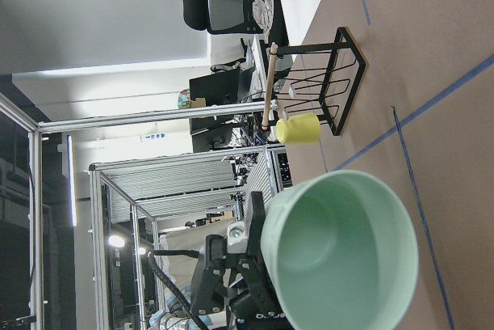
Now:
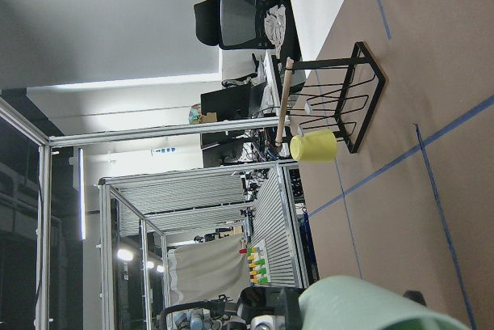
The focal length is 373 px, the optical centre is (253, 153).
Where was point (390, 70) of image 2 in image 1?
[370, 55]
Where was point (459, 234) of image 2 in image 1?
[431, 209]
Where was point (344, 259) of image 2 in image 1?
hidden
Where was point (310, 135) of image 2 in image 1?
[294, 118]
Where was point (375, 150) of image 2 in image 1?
[357, 132]
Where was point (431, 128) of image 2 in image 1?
[407, 109]
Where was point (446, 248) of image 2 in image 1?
[420, 222]
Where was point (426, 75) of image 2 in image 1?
[402, 59]
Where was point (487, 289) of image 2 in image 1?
[455, 259]
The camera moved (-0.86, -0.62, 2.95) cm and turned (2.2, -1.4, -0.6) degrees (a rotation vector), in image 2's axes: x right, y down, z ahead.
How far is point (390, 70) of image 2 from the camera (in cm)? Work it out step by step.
Same point in image 1: (370, 55)
Lens distortion: small
Corrected for the turn = (370, 55) rotated by (-2.2, 1.4, 0.6) degrees = (380, 71)
Parallax in x = 380 - 390 = -10 px
Pixels from centre = 380 - 253 = 127 px
Depth = (focal length * move right - pixels from centre * move ahead) / parallax = (373 * (-0.86) - 127 * 2.95) / (-10) = (-320.78 - 374.65) / (-10) = -695.43 / (-10) = 69.5 cm
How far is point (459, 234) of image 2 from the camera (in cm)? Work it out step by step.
Same point in image 1: (431, 209)
Lens distortion: small
Corrected for the turn = (431, 209) rotated by (-2.2, 1.4, 0.6) degrees = (443, 226)
Parallax in x = 443 - 459 = -16 px
Pixels from centre = 443 - 253 = 190 px
Depth = (focal length * move right - pixels from centre * move ahead) / parallax = (373 * (-0.86) - 190 * 2.95) / (-16) = (-320.78 - 560.5) / (-16) = -881.28 / (-16) = 55.1 cm
